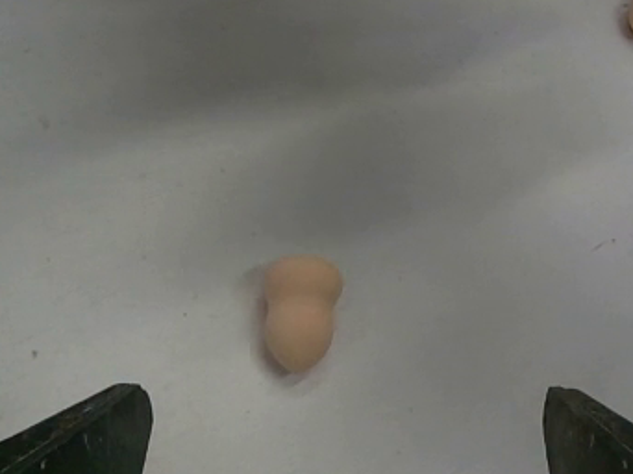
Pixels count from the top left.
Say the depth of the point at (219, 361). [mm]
351 mm.
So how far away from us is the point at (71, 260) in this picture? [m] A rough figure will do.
0.35 m.
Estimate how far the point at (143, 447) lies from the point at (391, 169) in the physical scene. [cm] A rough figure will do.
30 cm.
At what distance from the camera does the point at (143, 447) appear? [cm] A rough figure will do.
15 cm.
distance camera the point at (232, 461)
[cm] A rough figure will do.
33 cm.
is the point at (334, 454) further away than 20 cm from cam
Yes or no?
Yes.
